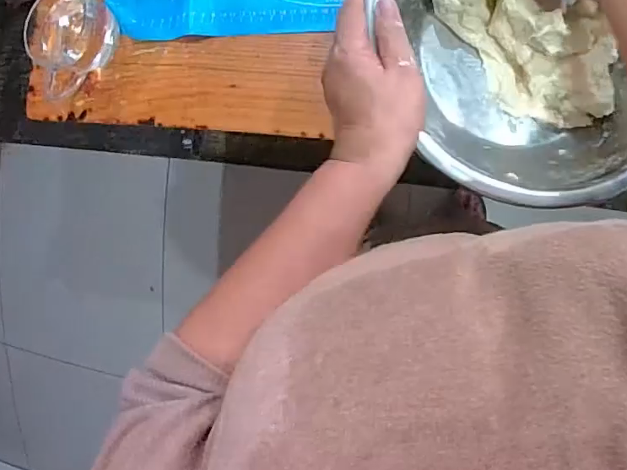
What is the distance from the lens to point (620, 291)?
18.6cm

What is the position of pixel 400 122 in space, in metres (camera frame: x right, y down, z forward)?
(0.054, -0.071, 0.320)

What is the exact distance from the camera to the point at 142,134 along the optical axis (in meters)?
1.119

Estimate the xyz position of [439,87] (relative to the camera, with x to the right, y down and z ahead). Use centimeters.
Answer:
(11.0, -13.4, 44.8)

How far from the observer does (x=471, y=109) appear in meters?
0.446

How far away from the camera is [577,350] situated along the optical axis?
0.189 meters

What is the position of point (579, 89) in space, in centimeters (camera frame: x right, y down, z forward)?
(22.3, -12.7, 39.0)

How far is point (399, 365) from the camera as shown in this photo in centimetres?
20.9

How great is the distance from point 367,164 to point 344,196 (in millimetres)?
25

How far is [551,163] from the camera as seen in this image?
16.72 inches

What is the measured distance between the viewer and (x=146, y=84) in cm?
48.1

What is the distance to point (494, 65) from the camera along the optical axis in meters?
0.429

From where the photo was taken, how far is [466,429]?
7.54 inches
